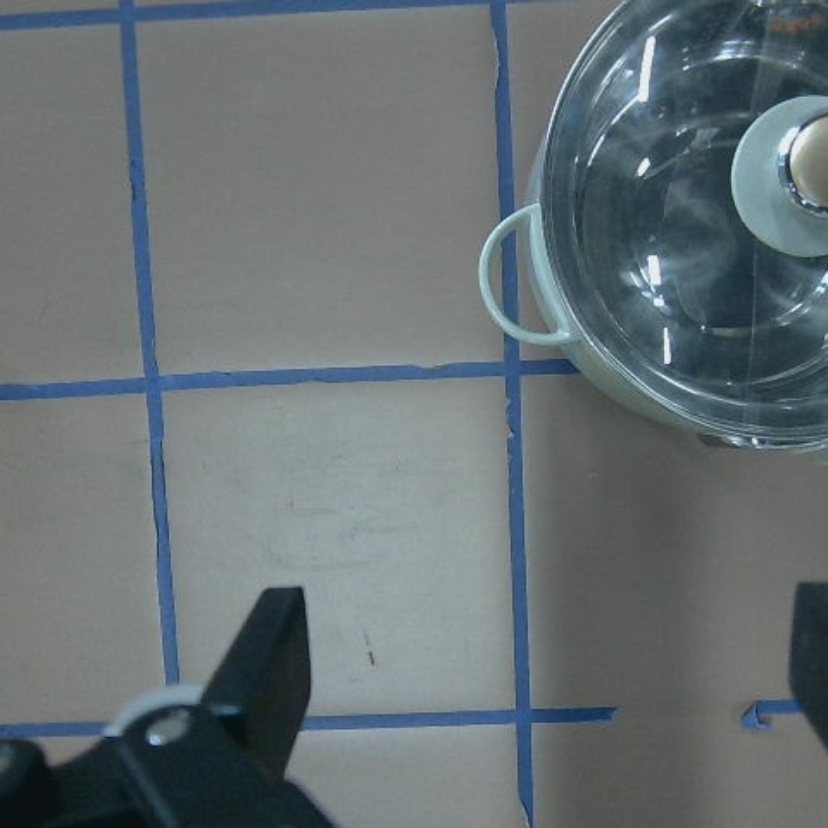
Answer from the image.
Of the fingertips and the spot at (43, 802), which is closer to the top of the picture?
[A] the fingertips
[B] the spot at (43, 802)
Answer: A
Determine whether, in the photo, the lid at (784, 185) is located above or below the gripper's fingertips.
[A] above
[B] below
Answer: A
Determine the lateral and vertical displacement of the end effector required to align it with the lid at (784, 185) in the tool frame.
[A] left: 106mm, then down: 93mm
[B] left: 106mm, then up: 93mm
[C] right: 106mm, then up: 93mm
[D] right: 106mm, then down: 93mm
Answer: C
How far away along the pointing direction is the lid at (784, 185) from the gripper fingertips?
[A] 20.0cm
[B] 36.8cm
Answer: A
